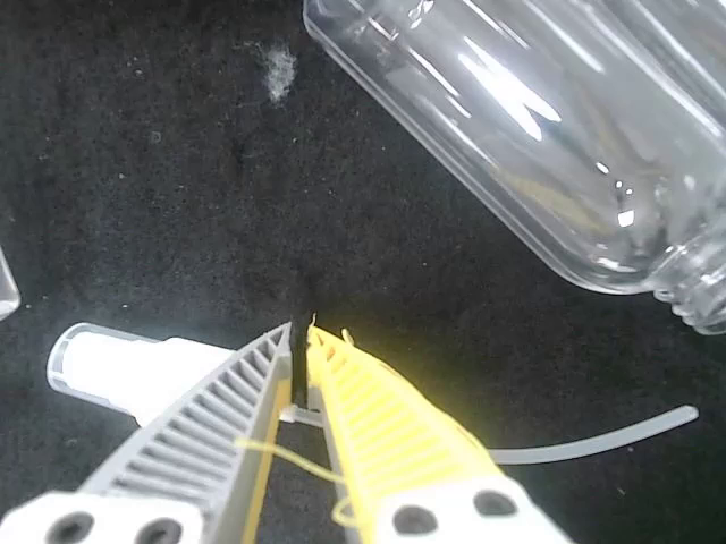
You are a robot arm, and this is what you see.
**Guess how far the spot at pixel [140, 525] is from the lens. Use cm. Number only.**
6.8

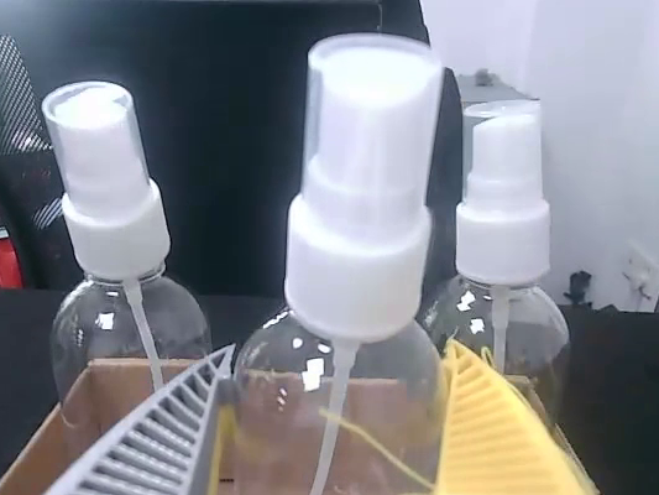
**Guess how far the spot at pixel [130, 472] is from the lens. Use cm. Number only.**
8.3

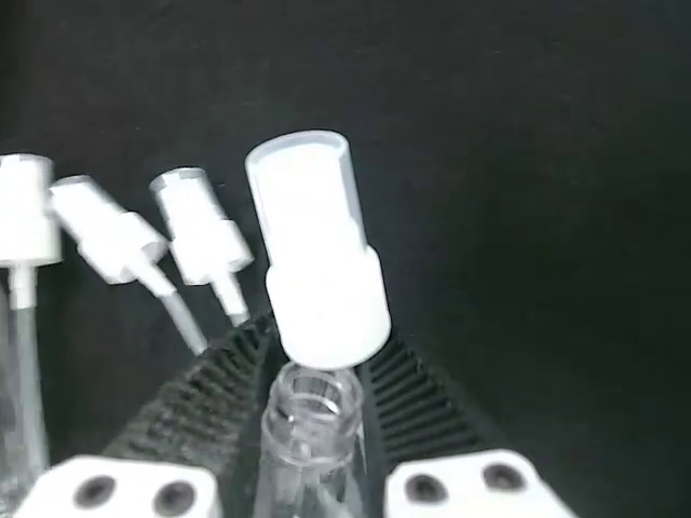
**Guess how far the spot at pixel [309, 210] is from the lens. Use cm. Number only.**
10.7

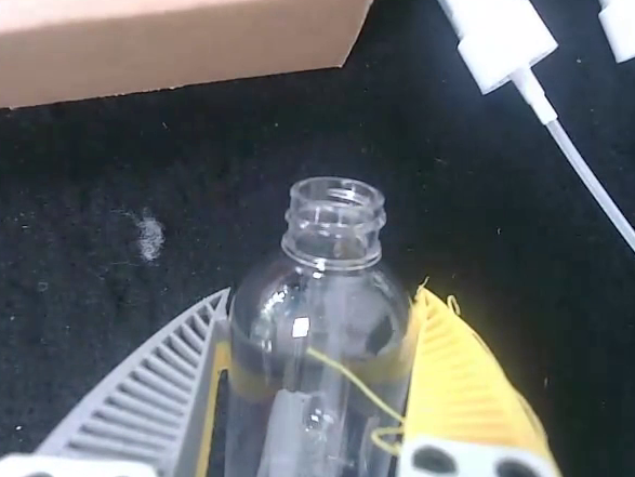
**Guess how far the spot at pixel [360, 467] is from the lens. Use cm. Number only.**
11.9

